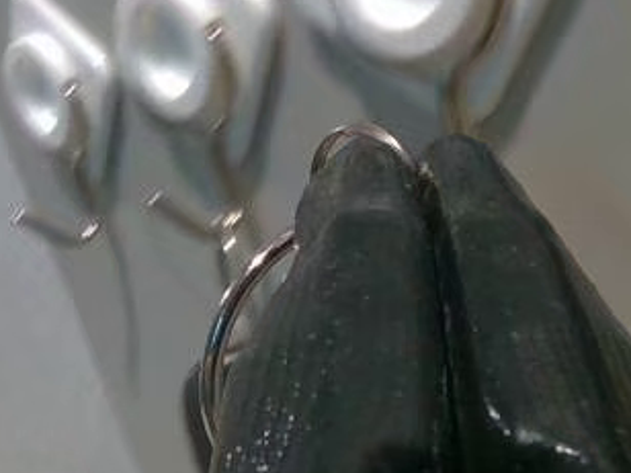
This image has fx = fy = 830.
Find the depth of pixel x=599, y=44.
[1] 214 mm [2] 809 mm [3] 416 mm [4] 110 mm
[4] 110 mm
Need the farther of pixel x=3, y=97 and pixel x=550, y=62 from the camera.
[1] pixel x=550, y=62 [2] pixel x=3, y=97
[2] pixel x=3, y=97
distance pixel x=550, y=62 and pixel x=494, y=132
15 mm.
Work out how far pixel x=136, y=152 is from the camera's viewpoint.
[1] 196 mm [2] 112 mm [3] 341 mm [4] 596 mm
[1] 196 mm
